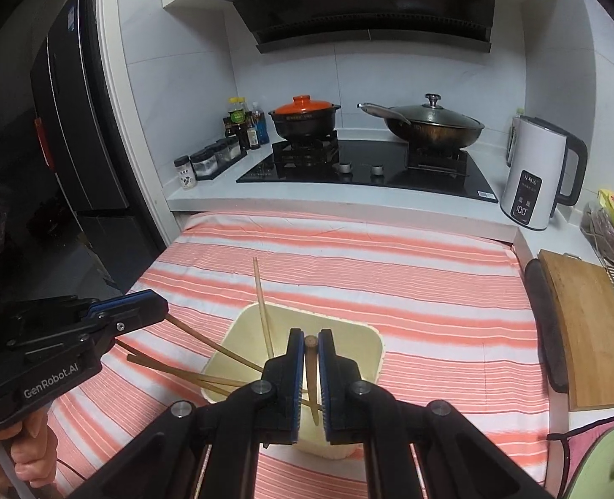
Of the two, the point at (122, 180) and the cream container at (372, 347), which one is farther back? point at (122, 180)
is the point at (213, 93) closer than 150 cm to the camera yep
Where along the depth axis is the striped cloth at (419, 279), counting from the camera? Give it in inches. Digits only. 17
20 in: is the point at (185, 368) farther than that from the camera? nope
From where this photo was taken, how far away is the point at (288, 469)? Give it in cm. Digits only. 23
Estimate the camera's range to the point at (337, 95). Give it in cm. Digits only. 94
